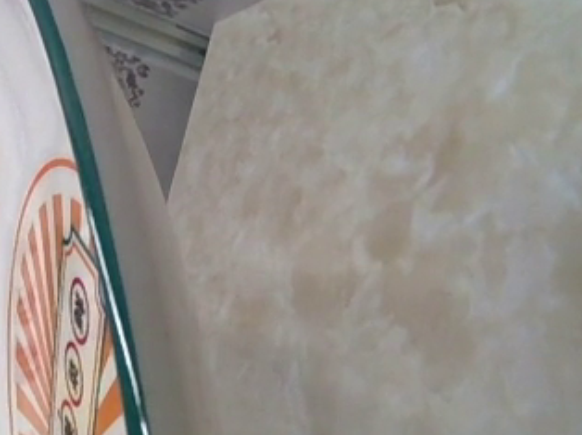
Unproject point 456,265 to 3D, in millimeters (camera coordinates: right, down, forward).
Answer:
(79, 23, 363)

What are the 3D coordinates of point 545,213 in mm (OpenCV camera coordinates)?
(108, -2, 327)

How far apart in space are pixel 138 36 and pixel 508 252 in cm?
52.1

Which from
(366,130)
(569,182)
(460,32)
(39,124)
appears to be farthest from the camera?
(366,130)

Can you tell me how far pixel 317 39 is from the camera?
0.539m

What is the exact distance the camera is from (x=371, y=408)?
38.7 cm

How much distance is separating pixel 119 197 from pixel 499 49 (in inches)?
13.65

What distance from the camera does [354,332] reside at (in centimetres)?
41.5

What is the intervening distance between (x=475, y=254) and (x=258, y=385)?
0.633 feet

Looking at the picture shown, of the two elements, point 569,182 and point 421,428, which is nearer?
point 569,182

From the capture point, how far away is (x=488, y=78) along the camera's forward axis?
0.379 m

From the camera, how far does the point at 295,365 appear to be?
0.455 meters

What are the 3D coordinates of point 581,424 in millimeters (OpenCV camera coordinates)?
(108, 78, 288)

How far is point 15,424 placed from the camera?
191 millimetres

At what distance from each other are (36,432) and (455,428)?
0.215 meters

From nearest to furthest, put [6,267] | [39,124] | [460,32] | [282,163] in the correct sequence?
1. [39,124]
2. [6,267]
3. [460,32]
4. [282,163]

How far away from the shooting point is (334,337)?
1.411 feet

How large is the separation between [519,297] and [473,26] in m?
0.154

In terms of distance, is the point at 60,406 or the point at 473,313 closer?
the point at 60,406

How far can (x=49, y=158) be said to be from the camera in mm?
146

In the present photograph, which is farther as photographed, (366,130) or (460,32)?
(366,130)

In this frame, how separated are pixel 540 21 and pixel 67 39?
0.328 m

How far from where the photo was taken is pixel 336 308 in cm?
43.6
